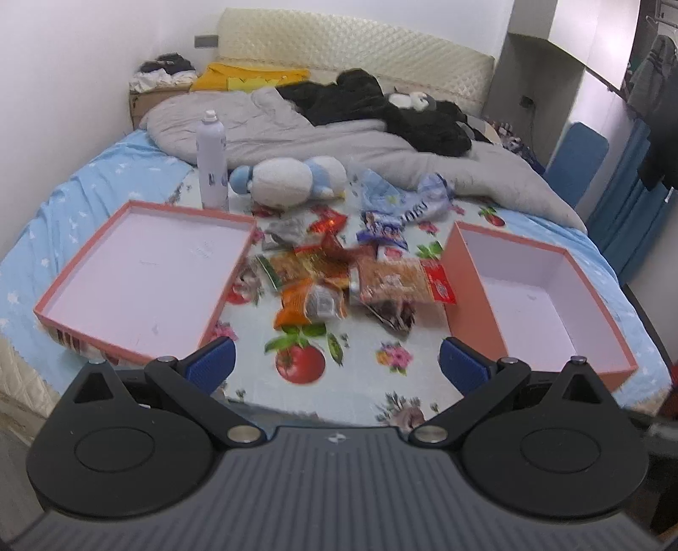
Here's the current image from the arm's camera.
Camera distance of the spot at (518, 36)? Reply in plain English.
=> As far as I can tell, the spot at (518, 36) is 1454 mm from the camera.
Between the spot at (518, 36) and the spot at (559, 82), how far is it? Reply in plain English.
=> Measured point to point, the spot at (559, 82) and the spot at (518, 36) are 419 mm apart.
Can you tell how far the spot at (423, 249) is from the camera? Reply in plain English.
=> The spot at (423, 249) is at a depth of 692 mm.
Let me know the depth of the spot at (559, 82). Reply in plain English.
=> The camera sees the spot at (559, 82) at a depth of 1499 mm.
